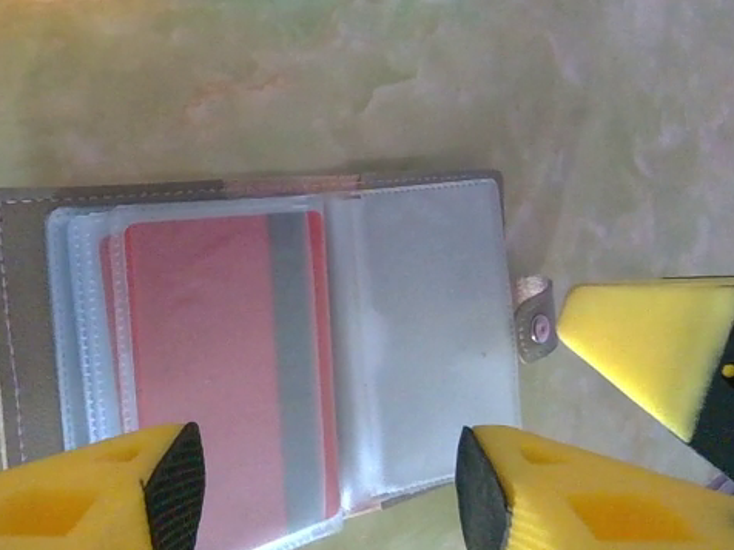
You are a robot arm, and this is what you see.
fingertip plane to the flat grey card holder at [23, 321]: 4.1 centimetres.
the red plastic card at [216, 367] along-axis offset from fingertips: 4.6 centimetres.
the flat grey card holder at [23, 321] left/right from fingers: Left 7.1 centimetres.
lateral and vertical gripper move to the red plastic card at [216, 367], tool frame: Left 2.9 centimetres, down 3.2 centimetres.
